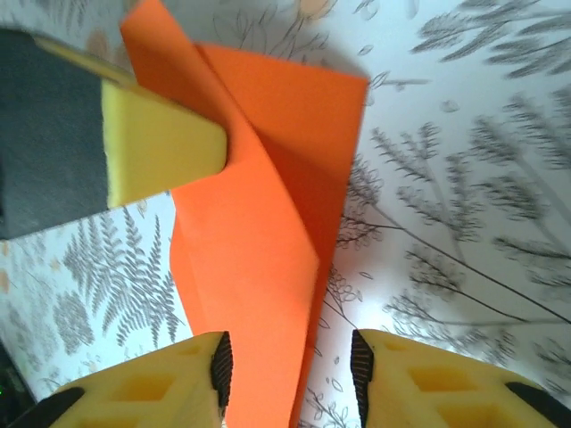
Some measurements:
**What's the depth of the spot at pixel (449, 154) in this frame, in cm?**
10.5 centimetres.

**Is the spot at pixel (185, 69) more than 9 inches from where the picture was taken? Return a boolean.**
False

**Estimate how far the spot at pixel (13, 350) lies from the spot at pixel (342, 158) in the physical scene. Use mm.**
443 millimetres.

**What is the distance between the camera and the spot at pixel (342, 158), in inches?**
4.9 inches.

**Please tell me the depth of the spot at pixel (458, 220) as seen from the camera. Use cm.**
10.4 centimetres.

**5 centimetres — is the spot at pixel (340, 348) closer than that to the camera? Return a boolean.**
False

